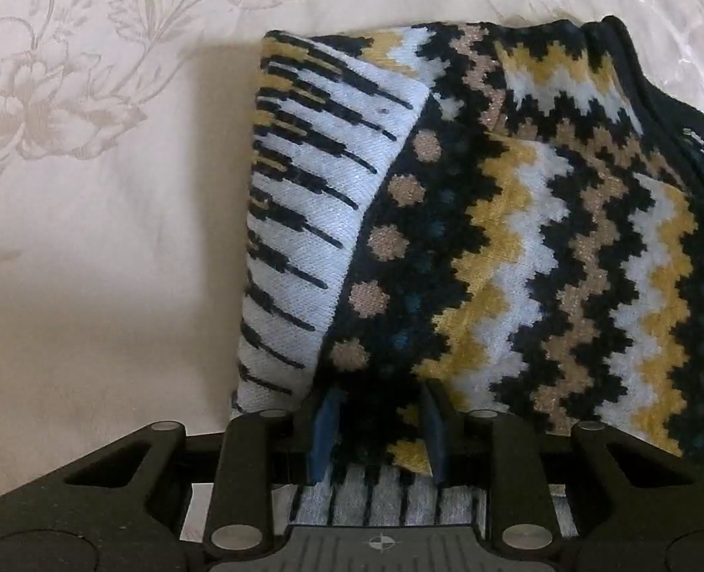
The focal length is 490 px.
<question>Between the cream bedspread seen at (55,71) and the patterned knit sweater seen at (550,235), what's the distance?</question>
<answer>19.5 cm.</answer>
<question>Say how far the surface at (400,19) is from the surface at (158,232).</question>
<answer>12.8 cm.</answer>
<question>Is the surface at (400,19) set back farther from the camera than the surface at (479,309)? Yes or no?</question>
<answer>Yes.</answer>
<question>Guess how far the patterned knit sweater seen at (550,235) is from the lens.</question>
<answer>14.7 cm.</answer>
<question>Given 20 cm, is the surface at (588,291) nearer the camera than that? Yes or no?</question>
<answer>Yes.</answer>
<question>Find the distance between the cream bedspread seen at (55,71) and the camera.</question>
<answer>15.5 cm.</answer>
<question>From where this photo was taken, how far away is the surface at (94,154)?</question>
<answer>14.8 cm.</answer>
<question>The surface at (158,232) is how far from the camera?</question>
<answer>14.3 cm.</answer>
